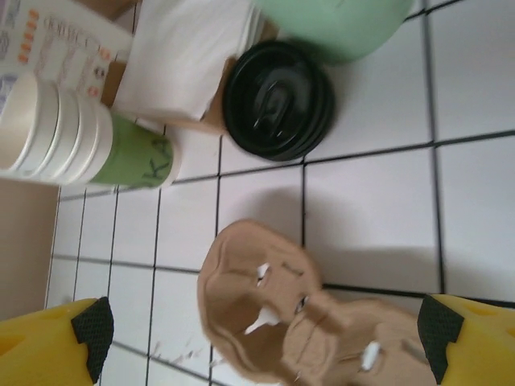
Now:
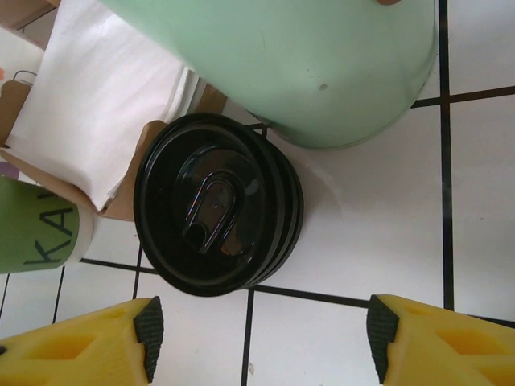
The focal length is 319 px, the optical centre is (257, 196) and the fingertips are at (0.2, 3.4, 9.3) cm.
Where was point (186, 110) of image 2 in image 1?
[251, 45]
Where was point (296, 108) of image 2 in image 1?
[325, 25]
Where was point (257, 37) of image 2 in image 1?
out of view
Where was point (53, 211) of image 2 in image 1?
[158, 141]
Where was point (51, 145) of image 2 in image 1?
[150, 98]
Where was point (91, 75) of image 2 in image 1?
[175, 44]
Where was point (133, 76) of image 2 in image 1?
[209, 36]
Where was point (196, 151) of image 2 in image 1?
[261, 72]
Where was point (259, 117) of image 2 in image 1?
[300, 41]
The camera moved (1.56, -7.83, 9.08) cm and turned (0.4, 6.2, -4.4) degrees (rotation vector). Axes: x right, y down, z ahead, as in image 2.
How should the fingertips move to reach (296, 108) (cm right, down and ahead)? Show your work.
Match in image 1: (325, 25)
Lens distortion: small
With the camera's turn undone = (325, 25) rotated by (-0.4, -6.2, 4.4) degrees = (302, 35)
Shift in y = 35 - 108 = -73 px
Pixels from centre = 35 - 196 = -161 px
Depth = (focal length * move down - pixels from centre * move ahead) / shift = (319 * (-7.83) - (-161) * 9.08) / (-73) = (-2497.77 - (-1461.88)) / (-73) = -1035.89 / (-73) = 14.2 cm
Right of the camera = (x - centre x) * depth / focal length = (296 - 257) * 14.2 / 319 = 1.7 cm
Down from the camera = (y - centre y) * depth / focal length = (108 - 196) * 14.2 / 319 = -3.9 cm
Offset = (right, down, depth) - fingertips = (1.7, -3.9, 14.2) - (0.2, 3.4, 9.3) = (1.5, -7.3, 4.9) cm
Is that point where the fingertips would close? no
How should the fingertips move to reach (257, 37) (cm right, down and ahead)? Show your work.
Match in image 1: out of view, so can't triangulate
Depth by eye ~ 9.7 cm
Right of the camera = (x - centre x) * depth / focal length = (257 - 257) * 9.7 / 319 = 0.0 cm
Down from the camera = (y - centre y) * depth / focal length = (37 - 196) * 9.7 / 319 = -4.8 cm
Offset = (right, down, depth) - fingertips = (0.0, -4.8, 9.7) - (0.2, 3.4, 9.3) = (-0.2, -8.2, 0.4) cm
Is that point where the fingertips would close? no
